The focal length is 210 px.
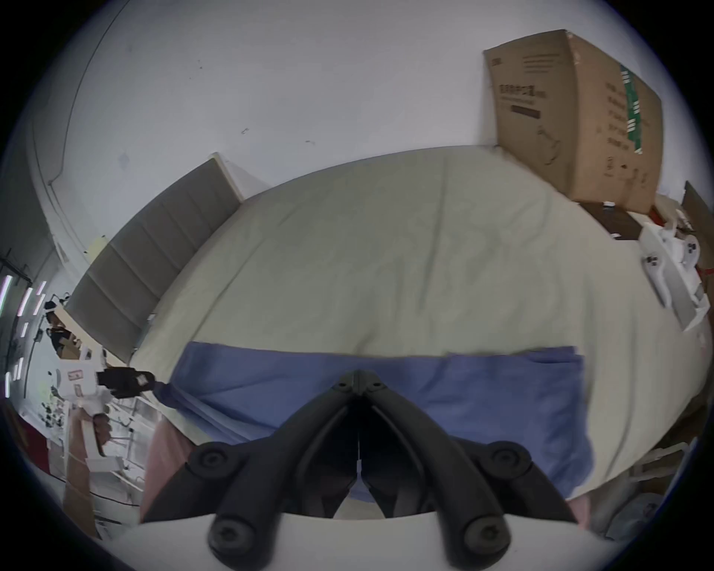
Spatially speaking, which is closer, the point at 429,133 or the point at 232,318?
the point at 232,318

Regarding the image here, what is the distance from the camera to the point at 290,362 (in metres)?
0.284

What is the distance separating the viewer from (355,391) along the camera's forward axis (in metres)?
0.082

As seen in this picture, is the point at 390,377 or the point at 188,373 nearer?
the point at 390,377

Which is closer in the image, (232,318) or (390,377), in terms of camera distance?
(390,377)

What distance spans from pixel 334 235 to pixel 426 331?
0.316m

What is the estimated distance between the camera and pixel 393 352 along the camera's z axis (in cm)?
25.4

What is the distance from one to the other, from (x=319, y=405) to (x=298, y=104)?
1.164 meters

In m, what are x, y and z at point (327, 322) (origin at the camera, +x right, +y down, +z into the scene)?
(-0.046, 0.056, 0.317)

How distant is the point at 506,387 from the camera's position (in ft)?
0.554

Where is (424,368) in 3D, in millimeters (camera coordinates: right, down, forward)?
(79, 96, 226)

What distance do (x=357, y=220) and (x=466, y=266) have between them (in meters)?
0.285

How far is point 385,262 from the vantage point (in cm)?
36.9

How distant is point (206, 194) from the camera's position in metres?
0.888

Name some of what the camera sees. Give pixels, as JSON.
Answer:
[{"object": "cardboard box", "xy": [573, 116]}]

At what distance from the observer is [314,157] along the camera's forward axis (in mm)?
954

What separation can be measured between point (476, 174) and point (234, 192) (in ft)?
4.184

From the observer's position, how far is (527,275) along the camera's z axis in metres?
0.260
